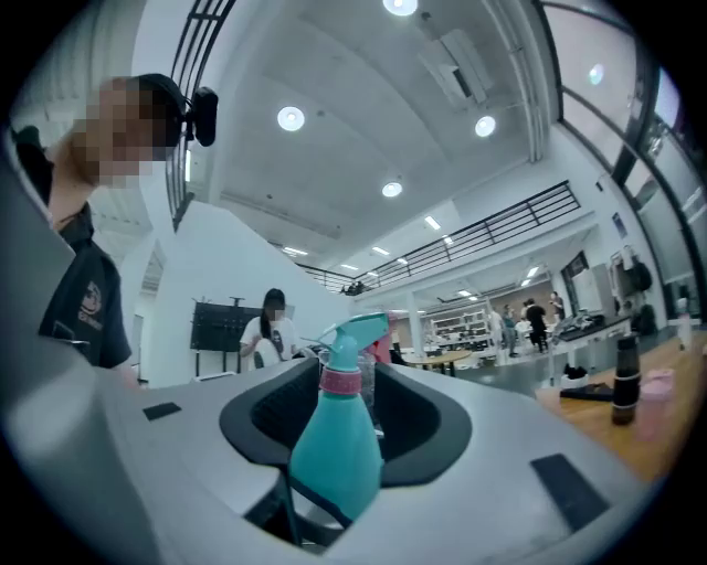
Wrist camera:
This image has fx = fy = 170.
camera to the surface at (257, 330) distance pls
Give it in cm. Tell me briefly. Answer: It's 145 cm away.
